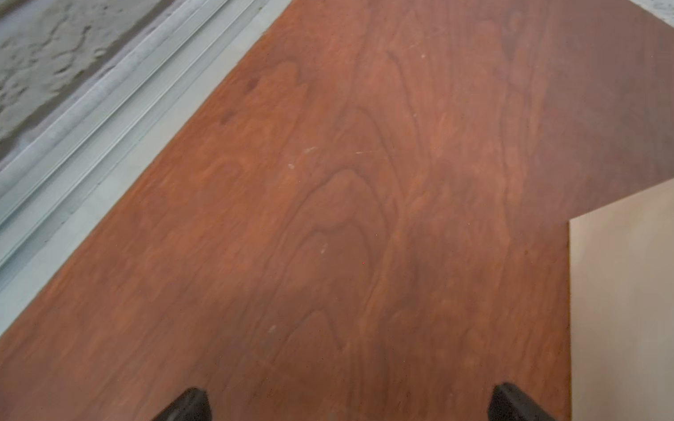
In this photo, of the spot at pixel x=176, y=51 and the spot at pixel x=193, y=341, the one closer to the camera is the spot at pixel x=193, y=341.
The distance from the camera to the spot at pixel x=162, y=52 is 8.0 in.
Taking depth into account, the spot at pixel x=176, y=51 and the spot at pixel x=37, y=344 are 6.6 in apart.
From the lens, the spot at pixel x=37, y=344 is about 4.5 in away.
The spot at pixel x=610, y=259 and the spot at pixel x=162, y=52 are 11.2 in apart.
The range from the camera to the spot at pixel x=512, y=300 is 5.9 in.
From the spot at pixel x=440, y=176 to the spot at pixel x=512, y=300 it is 2.9 in.
